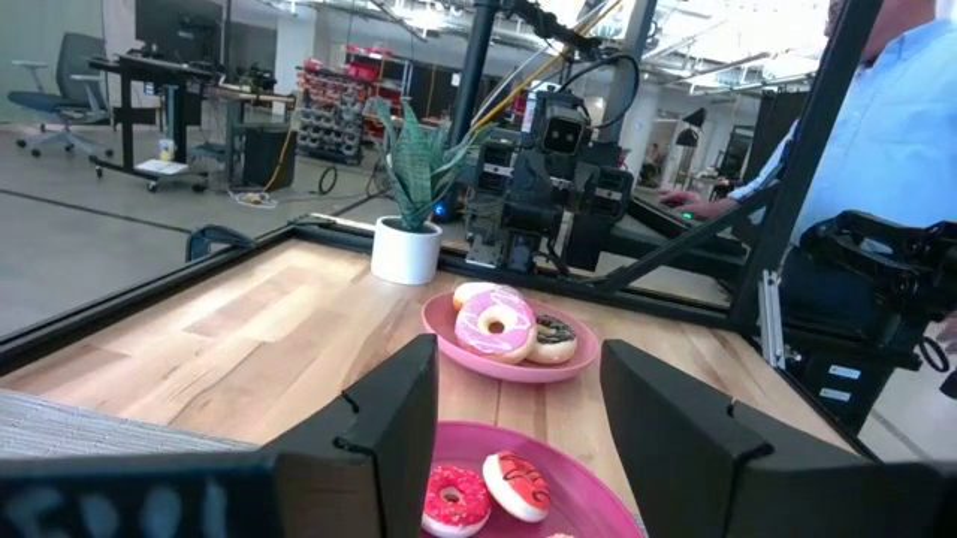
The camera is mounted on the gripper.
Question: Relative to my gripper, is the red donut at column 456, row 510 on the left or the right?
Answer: Left, I think.

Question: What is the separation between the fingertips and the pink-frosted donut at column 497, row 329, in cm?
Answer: It's 36 centimetres.

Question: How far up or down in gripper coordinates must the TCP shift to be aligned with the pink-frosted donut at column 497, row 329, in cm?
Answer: Move the gripper 15 centimetres down.

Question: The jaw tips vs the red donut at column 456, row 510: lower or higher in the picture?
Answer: In the picture, the jaw tips appear higher than the red donut at column 456, row 510.

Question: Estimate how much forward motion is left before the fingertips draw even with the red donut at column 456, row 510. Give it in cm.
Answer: Still 12 centimetres.

